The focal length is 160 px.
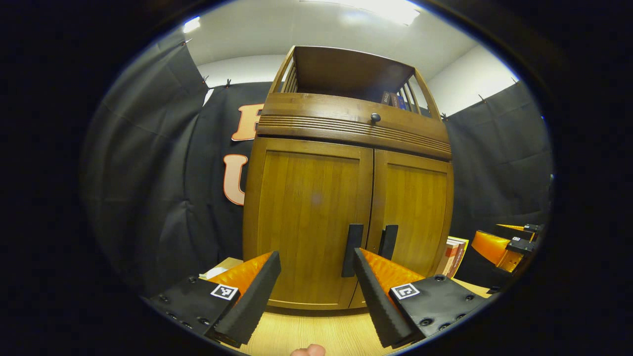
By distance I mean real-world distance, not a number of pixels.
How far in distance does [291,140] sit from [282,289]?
416 mm

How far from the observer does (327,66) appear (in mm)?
589

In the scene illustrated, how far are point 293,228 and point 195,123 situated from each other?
3.510 ft

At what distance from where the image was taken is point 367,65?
53.0 centimetres

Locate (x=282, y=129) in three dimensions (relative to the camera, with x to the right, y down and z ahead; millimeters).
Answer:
(-74, -128, 333)

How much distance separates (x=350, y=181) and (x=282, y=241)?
0.208 m

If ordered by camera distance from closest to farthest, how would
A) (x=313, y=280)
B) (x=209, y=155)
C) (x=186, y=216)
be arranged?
(x=313, y=280)
(x=186, y=216)
(x=209, y=155)

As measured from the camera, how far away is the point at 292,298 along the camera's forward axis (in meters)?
0.302

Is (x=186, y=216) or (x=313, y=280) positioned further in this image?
(x=186, y=216)

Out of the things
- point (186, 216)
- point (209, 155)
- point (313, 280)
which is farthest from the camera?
point (209, 155)

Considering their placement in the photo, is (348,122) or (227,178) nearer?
(348,122)

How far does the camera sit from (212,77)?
0.867 metres

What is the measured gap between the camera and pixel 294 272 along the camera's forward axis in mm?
308

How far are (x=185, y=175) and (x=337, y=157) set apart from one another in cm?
92.8

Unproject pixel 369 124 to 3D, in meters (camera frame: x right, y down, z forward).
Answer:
(0.128, -0.152, 0.343)

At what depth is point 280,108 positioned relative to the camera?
0.347m

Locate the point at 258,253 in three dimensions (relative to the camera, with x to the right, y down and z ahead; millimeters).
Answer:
(-129, 188, 306)

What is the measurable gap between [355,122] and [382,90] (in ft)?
2.042

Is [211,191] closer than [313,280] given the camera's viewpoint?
No

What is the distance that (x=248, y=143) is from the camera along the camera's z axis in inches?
34.22

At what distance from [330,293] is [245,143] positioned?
36.73 inches

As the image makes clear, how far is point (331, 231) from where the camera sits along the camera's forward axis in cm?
31.9

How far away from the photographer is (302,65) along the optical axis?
1.948 feet
